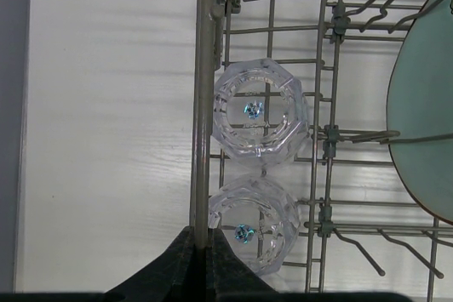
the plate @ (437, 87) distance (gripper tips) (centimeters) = 23.9
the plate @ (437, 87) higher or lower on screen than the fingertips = higher
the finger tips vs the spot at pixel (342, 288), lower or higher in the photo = higher
